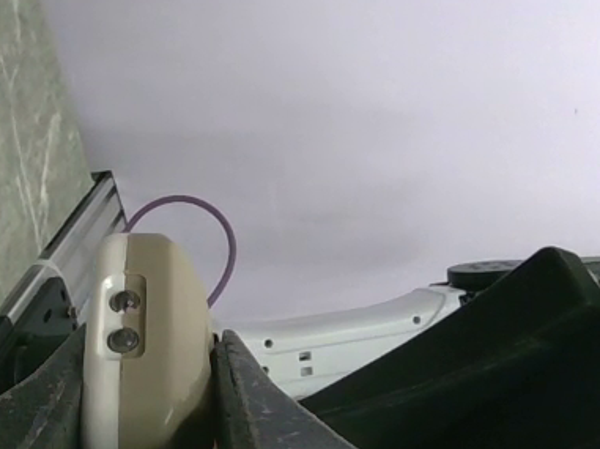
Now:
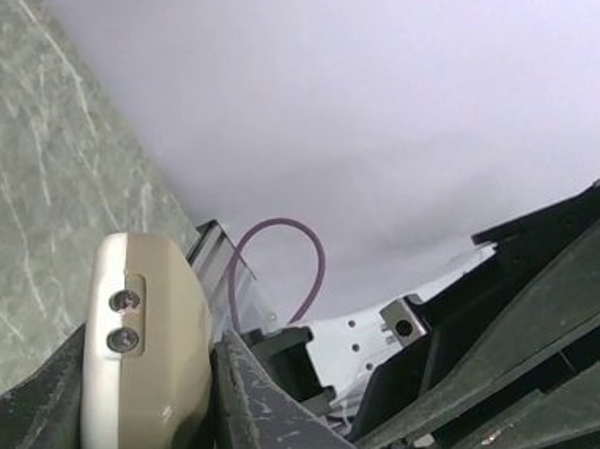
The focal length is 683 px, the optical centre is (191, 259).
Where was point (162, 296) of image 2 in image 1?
moved
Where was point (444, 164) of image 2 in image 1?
[358, 189]
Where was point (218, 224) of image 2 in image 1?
[112, 176]
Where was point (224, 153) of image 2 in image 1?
[146, 106]
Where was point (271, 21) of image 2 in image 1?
out of view
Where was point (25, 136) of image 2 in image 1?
out of view
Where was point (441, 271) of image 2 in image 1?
[318, 288]
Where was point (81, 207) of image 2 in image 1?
out of view
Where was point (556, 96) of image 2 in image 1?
[478, 159]
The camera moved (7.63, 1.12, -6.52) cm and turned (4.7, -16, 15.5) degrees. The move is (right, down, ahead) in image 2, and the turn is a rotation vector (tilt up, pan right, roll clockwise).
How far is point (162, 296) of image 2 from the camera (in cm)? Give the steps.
Same point in image 1: it moved, so can't triangulate
Depth by eye: about 11.5 cm
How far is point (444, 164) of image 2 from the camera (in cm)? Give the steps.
Same point in image 1: (358, 189)
Lens distortion: small
Corrected for the turn = (358, 189) rotated by (-4.7, 16, -15.5) degrees = (555, 166)
Shift in x = 555 - 444 = 111 px
Pixels from centre = 555 - 191 = 364 px
Depth = (focal length * move right - pixels from centre * move ahead) / shift = (683 * 7.63 - 364 * (-6.52)) / 111 = (5211.29 - (-2373.28)) / 111 = 7584.57 / 111 = 68.3 cm
